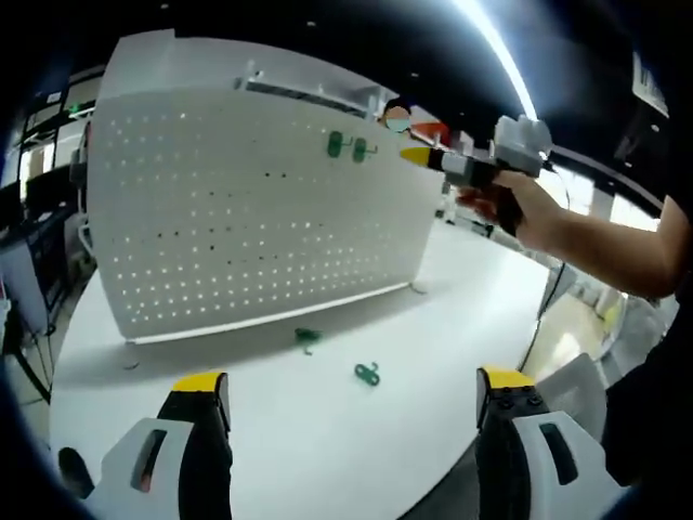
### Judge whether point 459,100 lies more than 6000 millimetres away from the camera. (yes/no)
No

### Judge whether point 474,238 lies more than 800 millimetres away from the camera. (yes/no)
Yes

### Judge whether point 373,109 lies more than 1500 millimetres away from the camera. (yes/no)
Yes

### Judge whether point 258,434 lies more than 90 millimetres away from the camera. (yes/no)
Yes

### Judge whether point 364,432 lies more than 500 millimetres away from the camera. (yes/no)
No

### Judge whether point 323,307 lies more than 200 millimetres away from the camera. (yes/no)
Yes

